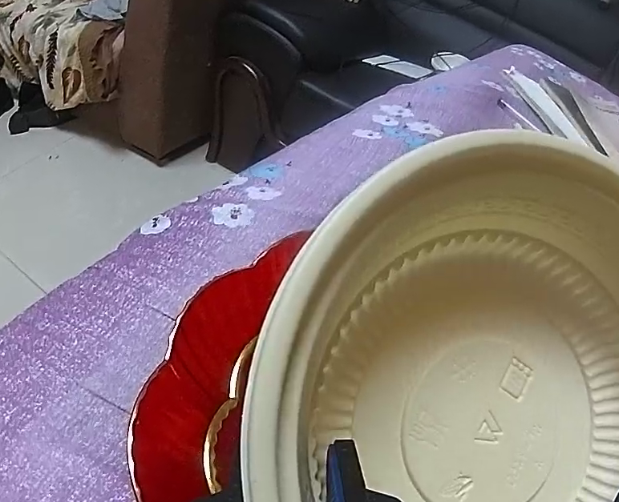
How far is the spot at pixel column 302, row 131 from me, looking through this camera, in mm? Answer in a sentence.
Looking through the camera, the spot at pixel column 302, row 131 is about 1304 millimetres away.
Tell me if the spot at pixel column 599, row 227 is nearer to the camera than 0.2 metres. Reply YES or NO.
YES
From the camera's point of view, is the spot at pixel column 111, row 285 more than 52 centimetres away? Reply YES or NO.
NO
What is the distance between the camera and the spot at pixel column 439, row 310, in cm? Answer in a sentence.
The spot at pixel column 439, row 310 is at a depth of 14 centimetres.
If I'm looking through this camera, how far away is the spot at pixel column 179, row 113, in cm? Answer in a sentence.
Looking through the camera, the spot at pixel column 179, row 113 is about 140 centimetres away.
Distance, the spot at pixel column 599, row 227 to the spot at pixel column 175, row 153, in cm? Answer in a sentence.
The distance separating the spot at pixel column 599, row 227 and the spot at pixel column 175, row 153 is roughly 155 centimetres.
